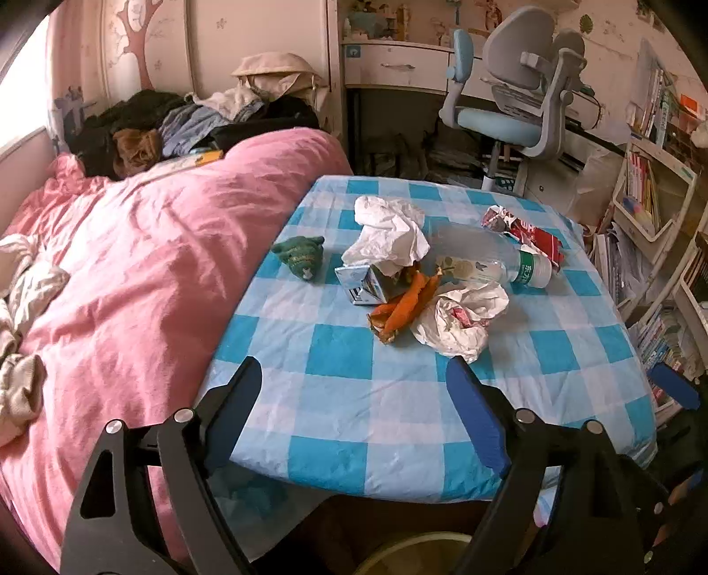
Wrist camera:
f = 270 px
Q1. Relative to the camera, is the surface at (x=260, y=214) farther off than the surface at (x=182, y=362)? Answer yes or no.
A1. Yes.

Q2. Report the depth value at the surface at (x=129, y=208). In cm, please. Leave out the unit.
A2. 37.9

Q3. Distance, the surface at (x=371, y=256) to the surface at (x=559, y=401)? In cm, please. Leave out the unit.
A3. 23.1

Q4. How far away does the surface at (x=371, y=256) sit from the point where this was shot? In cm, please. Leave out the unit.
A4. 24.8

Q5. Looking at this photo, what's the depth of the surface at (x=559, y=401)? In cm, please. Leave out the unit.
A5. 18.4

